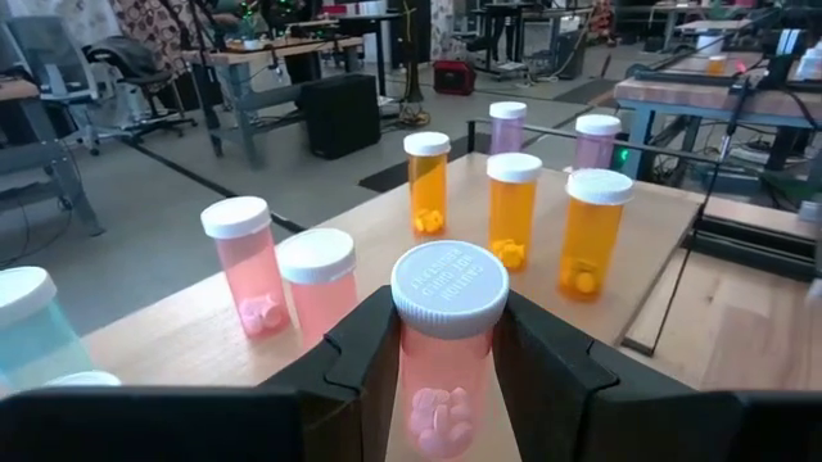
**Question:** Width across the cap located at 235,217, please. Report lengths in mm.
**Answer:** 26mm

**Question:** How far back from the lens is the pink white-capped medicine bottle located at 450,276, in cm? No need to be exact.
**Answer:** 10cm

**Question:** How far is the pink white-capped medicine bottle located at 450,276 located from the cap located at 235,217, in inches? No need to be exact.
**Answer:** 4in

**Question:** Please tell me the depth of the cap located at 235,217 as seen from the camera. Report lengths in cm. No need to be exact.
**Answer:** 17cm

